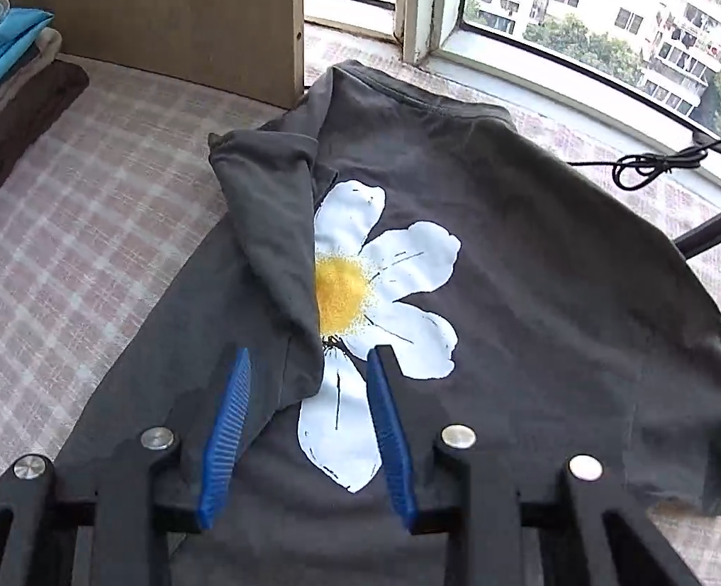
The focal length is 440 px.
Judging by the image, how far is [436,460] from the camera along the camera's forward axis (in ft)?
0.245

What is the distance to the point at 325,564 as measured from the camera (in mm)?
206

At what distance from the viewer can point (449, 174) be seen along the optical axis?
306 mm

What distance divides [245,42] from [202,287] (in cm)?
19.5

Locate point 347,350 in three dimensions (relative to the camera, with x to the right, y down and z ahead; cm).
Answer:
(-0.8, 3.4, 25.7)

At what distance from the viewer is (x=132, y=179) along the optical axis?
317 mm

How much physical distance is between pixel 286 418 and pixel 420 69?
1.027ft

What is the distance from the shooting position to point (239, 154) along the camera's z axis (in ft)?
1.016

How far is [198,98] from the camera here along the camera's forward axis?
0.348 m

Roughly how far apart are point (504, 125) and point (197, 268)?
0.812ft

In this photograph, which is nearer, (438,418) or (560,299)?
(438,418)

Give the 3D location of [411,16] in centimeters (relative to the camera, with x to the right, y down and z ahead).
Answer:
(5.2, -23.9, 32.8)

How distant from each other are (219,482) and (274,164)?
10.64 inches

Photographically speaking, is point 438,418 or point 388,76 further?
point 388,76

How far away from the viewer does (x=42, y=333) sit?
26.8cm

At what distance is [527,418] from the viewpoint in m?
0.238

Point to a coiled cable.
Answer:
[652,165]

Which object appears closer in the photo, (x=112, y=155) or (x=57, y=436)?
(x=57, y=436)
